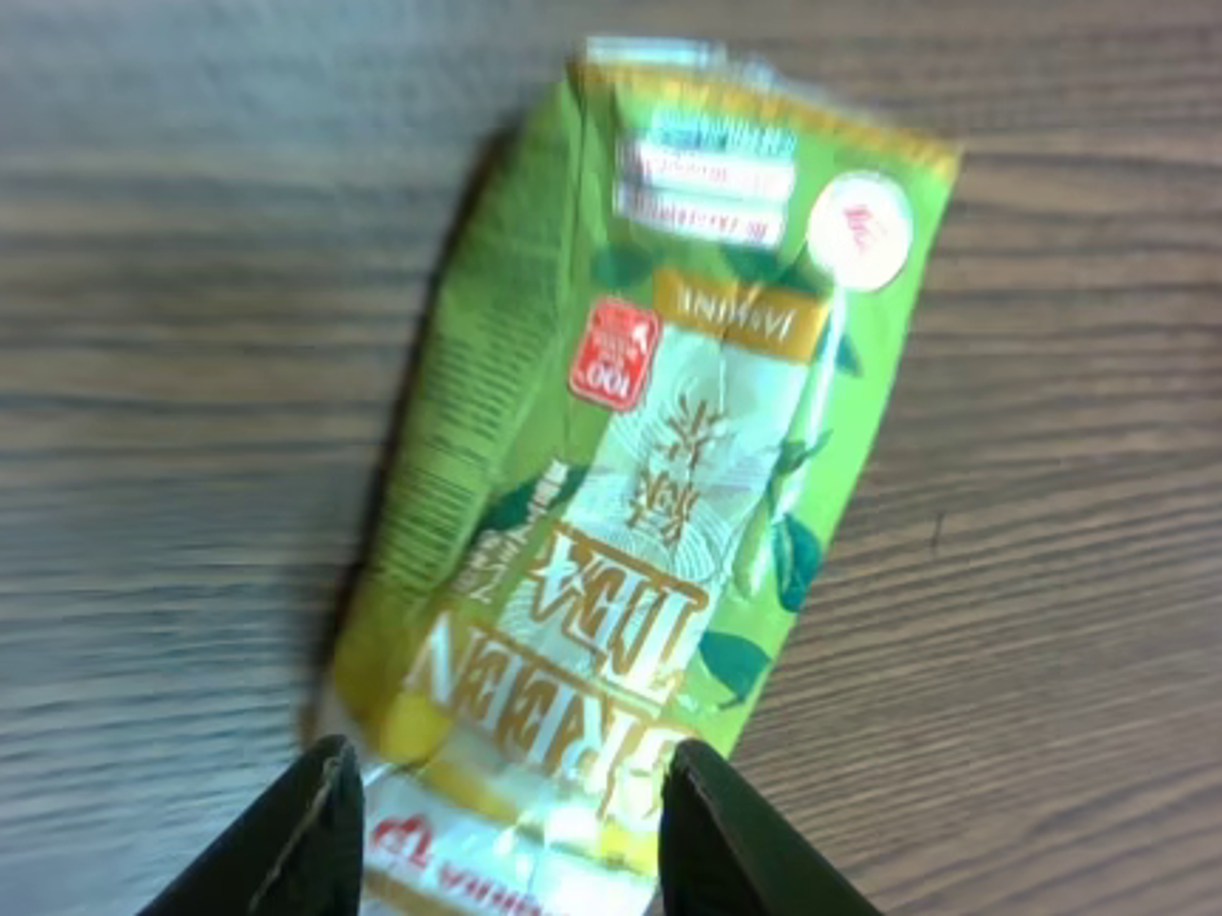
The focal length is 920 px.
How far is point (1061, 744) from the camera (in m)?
0.233
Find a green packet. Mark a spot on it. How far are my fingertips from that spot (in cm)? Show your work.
Where the fingertips would meet: pixel (506, 790), depth ≈ 9.5 cm
Green packet: pixel (670, 316), depth ≈ 13.0 cm
Ahead = object depth - fingertip depth = 13.0 - 9.5 = 3.5 cm
Right of the fingertips ≈ 2.3 cm
Down from the fingertips ≈ -5.4 cm
Straight-line distance = sqrt(ahead^2 + right^2 + down^2) = sqrt(3.5^2 + 2.3^2 + (-5.4)^2) = 6.8 cm
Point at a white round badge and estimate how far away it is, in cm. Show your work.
Location: (860, 228)
Opposite edges: (860, 171), (860, 290)
Apparent span = 290 - 171 = 119 px
Real span ≈ 1.6 cm
Distance = focal length * real span / apparent span = 920 * 1.6 / 119 = 12.4 cm
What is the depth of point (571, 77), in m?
0.133
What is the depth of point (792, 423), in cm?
12.7
